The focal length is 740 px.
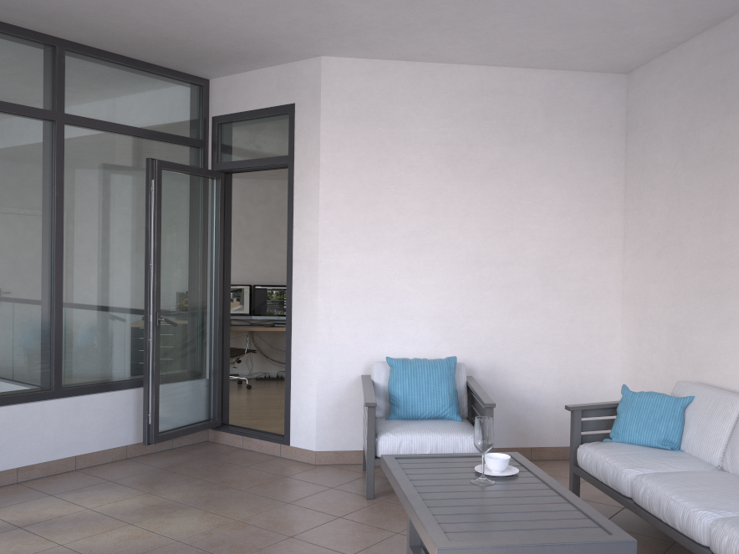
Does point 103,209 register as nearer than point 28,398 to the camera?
No

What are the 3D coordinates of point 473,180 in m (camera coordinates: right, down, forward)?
(0.76, -0.70, 5.40)

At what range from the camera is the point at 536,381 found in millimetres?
5476

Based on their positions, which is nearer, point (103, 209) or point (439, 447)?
point (439, 447)

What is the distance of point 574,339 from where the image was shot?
18.1ft

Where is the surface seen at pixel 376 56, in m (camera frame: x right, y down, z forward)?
(0.05, -1.55, 5.23)

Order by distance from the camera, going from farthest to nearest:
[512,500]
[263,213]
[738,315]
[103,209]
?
1. [263,213]
2. [103,209]
3. [738,315]
4. [512,500]

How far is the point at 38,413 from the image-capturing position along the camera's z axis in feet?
15.9

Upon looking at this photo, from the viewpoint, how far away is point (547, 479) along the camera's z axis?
3283 mm

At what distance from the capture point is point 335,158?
5272 millimetres

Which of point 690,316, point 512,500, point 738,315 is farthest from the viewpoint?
point 690,316

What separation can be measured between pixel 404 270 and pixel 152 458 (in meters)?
2.28

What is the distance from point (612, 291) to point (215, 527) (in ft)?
10.9

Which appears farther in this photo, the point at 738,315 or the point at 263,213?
the point at 263,213

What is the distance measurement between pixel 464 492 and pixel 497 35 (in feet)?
9.71

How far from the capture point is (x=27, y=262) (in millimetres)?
4836

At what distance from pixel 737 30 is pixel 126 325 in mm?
4428

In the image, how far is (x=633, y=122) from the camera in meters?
5.44

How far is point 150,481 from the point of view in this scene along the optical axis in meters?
4.81

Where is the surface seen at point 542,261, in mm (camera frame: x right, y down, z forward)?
(1279, -111, 5472)

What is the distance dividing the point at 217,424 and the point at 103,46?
2907 millimetres

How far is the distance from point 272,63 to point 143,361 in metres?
2.40

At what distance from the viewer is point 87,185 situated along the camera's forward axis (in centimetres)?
517
